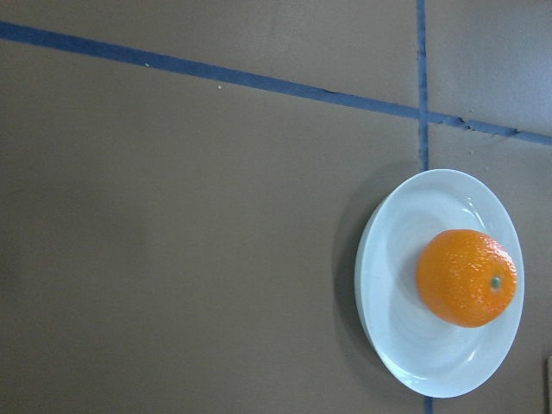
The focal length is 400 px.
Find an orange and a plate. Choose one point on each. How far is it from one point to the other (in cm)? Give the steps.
Orange: at (467, 278), depth ≈ 30.4 cm
Plate: at (442, 360), depth ≈ 34.9 cm
Gap in the image plane ≈ 7.9 cm
Depth gap = 34.9 - 30.4 = 4.5 cm
Straight-line distance = sqrt(gap in the image plane^2 + depth gap^2) = sqrt(7.9^2 + 4.5^2) = 9.1 cm
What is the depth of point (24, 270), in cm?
22.3
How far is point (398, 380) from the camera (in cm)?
33.1
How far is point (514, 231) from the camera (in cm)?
37.7
